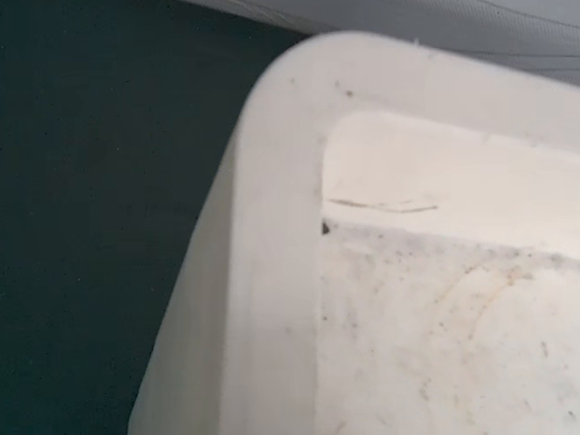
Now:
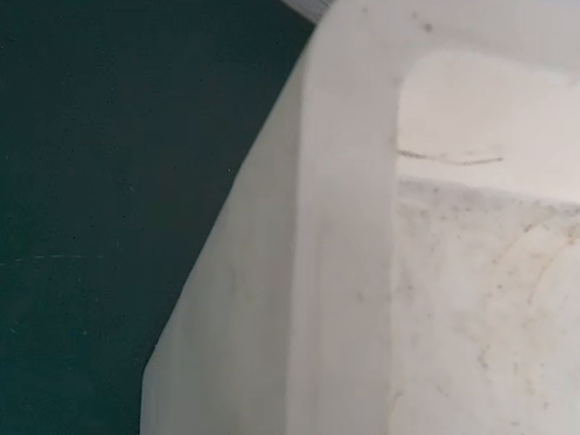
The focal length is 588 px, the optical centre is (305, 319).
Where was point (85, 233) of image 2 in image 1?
out of view
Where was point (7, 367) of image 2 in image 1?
out of view
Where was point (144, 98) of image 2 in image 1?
[12, 123]
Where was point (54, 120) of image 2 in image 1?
out of view
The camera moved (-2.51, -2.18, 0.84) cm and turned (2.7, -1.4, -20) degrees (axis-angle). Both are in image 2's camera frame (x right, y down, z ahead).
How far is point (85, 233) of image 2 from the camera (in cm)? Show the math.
Same point in image 1: out of view, so can't triangulate
Depth by eye ≈ 33.5 cm
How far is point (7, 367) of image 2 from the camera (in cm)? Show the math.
Same point in image 1: out of view, so can't triangulate
Depth by eye ≈ 30.5 cm
